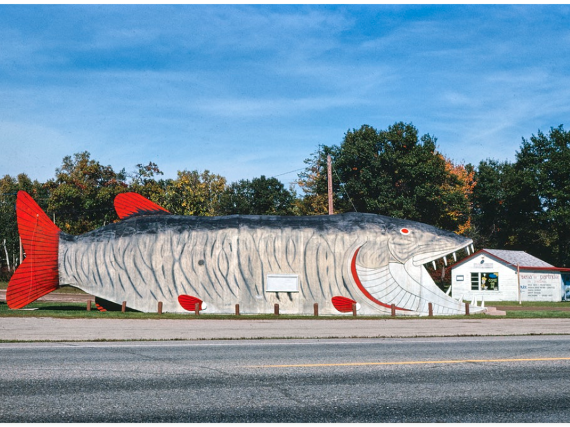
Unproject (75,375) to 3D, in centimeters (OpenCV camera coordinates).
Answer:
(-279, 216, 820)

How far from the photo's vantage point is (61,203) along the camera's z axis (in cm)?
5472

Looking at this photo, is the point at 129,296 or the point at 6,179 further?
the point at 6,179

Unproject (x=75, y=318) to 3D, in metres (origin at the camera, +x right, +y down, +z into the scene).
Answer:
(-6.75, 3.38, 19.79)

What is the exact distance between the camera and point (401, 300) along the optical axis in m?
23.4

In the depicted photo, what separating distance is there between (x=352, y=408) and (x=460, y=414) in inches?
44.8

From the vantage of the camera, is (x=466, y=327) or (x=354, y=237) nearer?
(x=466, y=327)

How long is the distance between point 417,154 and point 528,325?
33.5 metres

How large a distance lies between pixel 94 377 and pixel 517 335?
1037 centimetres

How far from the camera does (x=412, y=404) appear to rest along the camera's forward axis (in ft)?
22.4

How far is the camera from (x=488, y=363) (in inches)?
366

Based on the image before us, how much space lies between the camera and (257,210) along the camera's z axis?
53649mm

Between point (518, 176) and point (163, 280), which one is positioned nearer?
point (163, 280)

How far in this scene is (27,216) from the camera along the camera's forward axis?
22.9 m

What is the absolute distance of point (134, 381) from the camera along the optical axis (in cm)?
787

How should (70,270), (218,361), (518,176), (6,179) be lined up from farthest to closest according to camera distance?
(6,179) > (518,176) > (70,270) > (218,361)

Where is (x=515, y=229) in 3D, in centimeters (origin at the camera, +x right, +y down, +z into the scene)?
(2184, 155, 5829)

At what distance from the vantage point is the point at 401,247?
23639 millimetres

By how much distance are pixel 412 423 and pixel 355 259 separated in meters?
17.5

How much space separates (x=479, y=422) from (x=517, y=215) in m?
56.1

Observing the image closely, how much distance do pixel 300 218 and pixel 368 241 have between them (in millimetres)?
2969

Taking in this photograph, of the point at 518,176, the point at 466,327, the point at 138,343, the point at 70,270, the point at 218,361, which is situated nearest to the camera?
the point at 218,361

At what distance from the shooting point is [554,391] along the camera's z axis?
7506 millimetres
